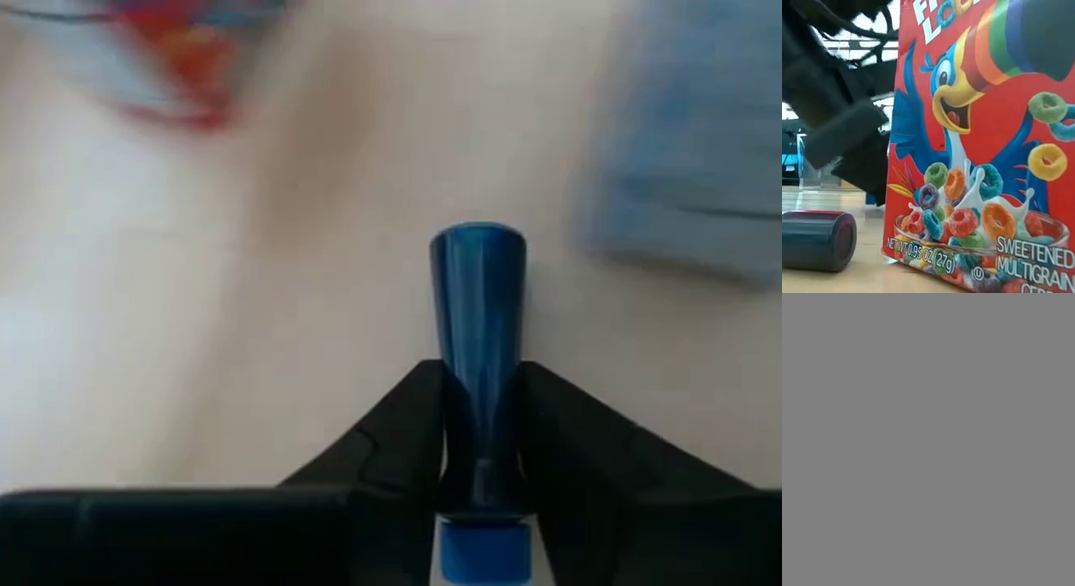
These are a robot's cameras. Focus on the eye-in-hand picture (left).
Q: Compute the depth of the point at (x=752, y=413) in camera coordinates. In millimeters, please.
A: 94
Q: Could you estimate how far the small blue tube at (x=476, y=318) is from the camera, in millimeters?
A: 96
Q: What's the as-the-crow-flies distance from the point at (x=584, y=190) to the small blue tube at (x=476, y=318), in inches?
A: 1.7
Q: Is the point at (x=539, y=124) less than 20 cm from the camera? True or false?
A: True
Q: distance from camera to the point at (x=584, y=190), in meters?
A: 0.117
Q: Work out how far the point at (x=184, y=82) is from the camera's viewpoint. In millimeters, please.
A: 136
